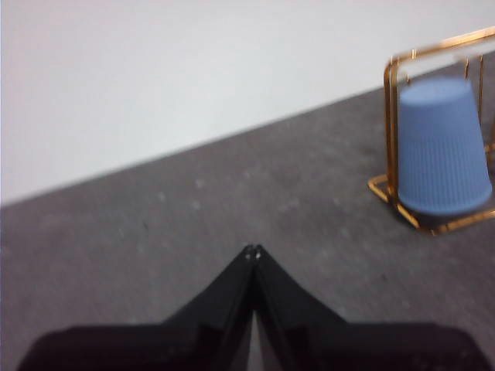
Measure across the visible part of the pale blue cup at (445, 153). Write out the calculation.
True span ≈ 12.7 cm
Edge pixels: (445, 76), (445, 215)
Span in the image = 215 − 76 = 139 px
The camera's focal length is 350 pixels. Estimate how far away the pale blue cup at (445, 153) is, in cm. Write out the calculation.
Distance = focal length × true span ÷ span in the image = 350 × 12.7 ÷ 139 = 32.0 cm
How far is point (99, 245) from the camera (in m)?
0.497
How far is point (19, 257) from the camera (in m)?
0.516
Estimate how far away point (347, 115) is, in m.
0.710
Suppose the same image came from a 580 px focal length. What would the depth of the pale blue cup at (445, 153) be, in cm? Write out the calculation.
Distance = focal length × true span ÷ span in the image = 580 × 12.7 ÷ 139 = 53.0 cm
